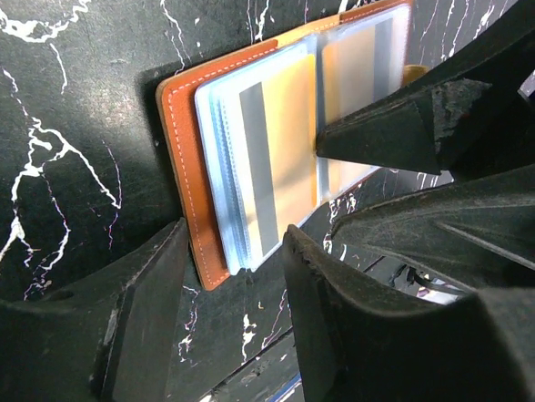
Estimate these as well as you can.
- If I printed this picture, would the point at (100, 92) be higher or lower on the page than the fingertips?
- higher
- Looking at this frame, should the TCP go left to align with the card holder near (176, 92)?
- yes
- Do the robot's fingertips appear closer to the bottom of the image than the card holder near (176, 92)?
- yes
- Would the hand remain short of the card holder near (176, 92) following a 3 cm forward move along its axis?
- no
